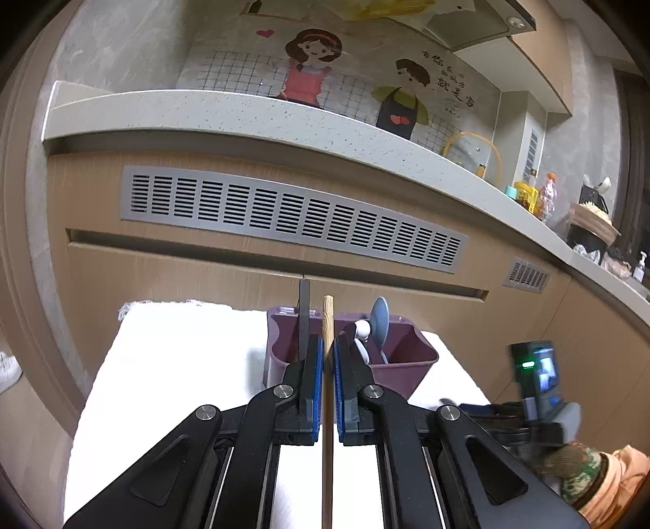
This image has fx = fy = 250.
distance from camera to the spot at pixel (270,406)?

I'd estimate 7.8 cm.

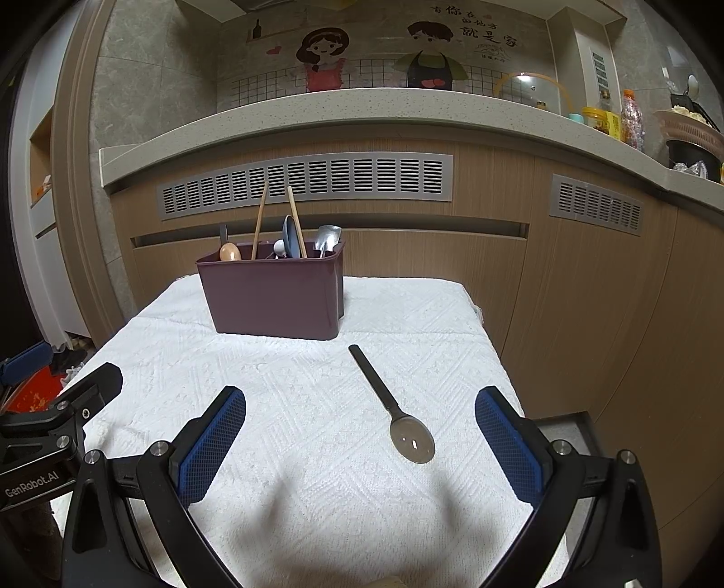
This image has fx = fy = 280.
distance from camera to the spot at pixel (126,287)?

I'd estimate 55.8 cm.

